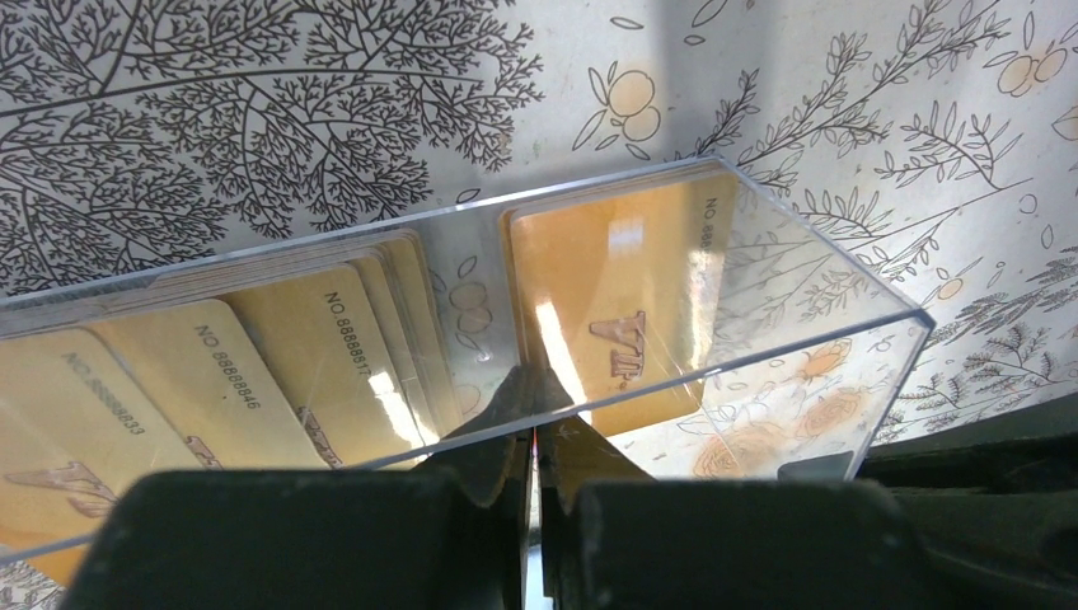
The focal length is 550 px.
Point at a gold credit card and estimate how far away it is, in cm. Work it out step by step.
Location: (181, 346)
Endpoints: (172, 424), (257, 352)
Size in the image = sqrt((257 - 172)^2 + (424 - 352)^2) = 111 px
Actual size ≈ 2.5 cm
Depth = focal length * actual size / size in the image = 550 * 2.5 / 111 = 12.4 cm
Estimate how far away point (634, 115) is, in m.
0.12
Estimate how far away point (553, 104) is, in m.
0.11
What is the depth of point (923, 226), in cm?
16.5
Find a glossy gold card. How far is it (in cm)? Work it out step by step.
Location: (304, 314)
Endpoints: (282, 386), (386, 346)
Size in the image = sqrt((386 - 282)^2 + (386 - 346)^2) = 111 px
Actual size ≈ 2.5 cm
Depth = focal length * actual size / size in the image = 550 * 2.5 / 111 = 12.4 cm
